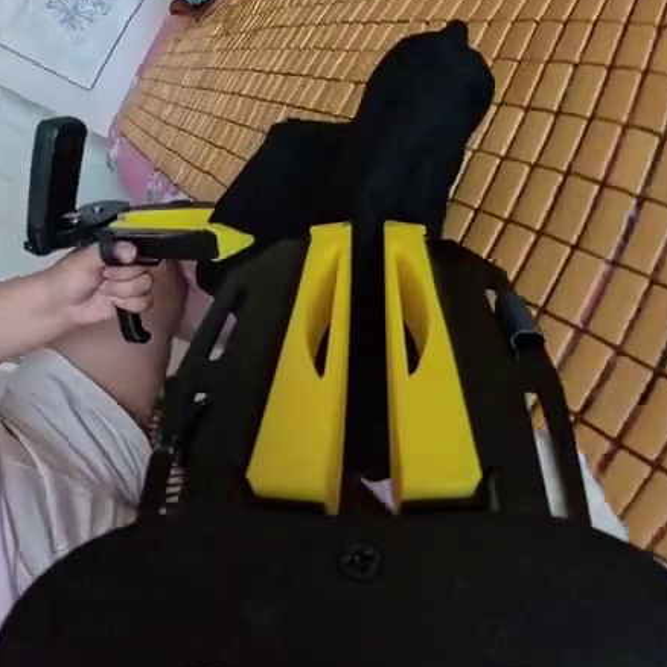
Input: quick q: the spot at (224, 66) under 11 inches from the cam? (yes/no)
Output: no
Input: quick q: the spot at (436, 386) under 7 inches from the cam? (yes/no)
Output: yes
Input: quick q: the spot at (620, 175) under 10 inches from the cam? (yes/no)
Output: yes
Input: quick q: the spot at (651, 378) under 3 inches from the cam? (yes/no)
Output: no
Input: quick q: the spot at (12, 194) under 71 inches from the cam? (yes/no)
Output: yes
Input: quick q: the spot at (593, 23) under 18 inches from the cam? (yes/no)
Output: yes
